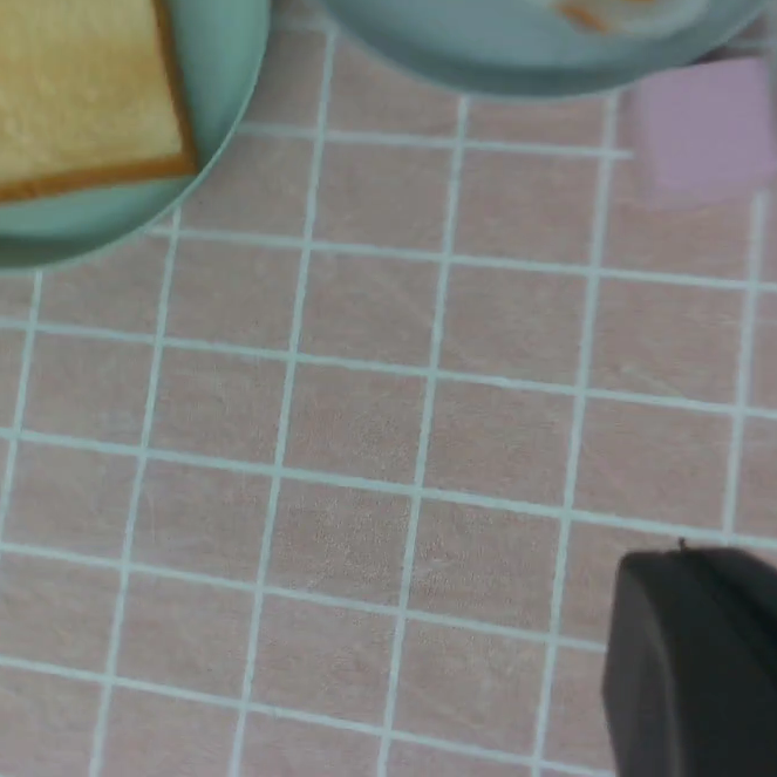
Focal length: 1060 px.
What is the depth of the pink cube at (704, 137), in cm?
32.0
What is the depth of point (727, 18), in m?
0.339
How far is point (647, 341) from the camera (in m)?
0.344
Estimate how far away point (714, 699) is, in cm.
8.6
